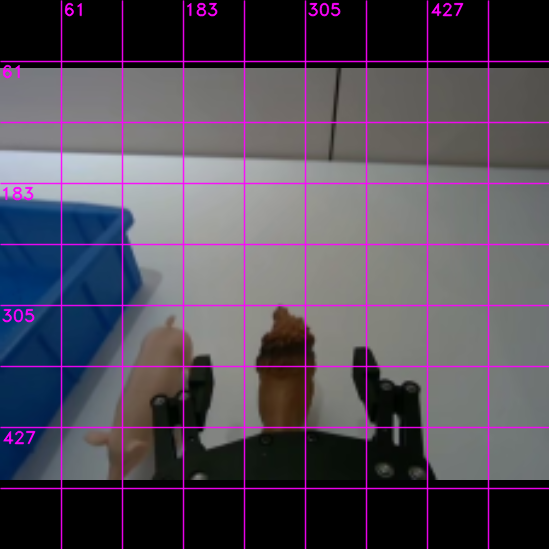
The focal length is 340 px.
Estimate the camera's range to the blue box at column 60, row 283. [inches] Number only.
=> 8.5
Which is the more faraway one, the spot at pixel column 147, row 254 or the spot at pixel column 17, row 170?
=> spot at pixel column 17, row 170
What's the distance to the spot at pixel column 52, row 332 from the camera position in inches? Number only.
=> 8.2
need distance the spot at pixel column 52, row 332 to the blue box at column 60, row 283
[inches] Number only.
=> 1.2
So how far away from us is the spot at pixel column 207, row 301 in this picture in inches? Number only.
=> 11.8
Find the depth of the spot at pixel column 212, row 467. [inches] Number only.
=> 4.0
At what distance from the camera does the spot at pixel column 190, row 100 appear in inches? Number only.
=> 18.8
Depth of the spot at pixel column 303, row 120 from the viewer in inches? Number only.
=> 18.8
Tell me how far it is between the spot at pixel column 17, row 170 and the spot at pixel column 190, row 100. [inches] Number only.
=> 10.9
